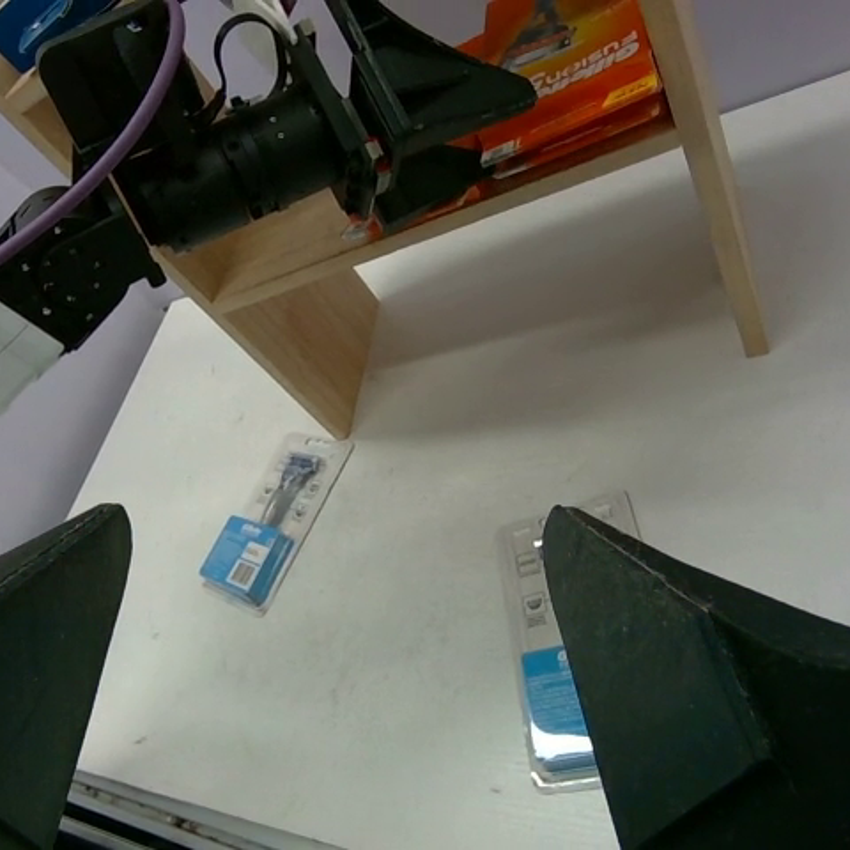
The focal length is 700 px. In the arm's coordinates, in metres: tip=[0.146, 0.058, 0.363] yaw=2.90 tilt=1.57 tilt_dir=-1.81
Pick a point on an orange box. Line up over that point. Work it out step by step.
Orange box: at (585, 54)
Spot straight below the gripper: (714, 811)
Offset right in the image ≈ 0.096 m (measured in the arm's xy plane; from this camera angle, the point appears left of the landing spot)
Offset up in the image ≈ 0.330 m
Image right, in the arm's axes = (cos(yaw), sin(yaw)) = (cos(2.90), sin(2.90)) = (-0.971, 0.239)
Image up, in the arm's axes = (-sin(yaw), cos(yaw)) = (-0.239, -0.971)
Move = offset right · image right + offset up · image up = 0.096 · (-0.971, 0.239) + 0.330 · (-0.239, -0.971) = (-0.172, -0.297) m
Goal = tip + move = (0.146, 0.058) + (-0.172, -0.297) = (-0.026, -0.239) m
Length of the move = √((-0.172)² + (-0.297)²) = 0.343 m
Already lined up (within 0.02 m)? 0.343 ≥ 0.02, so no
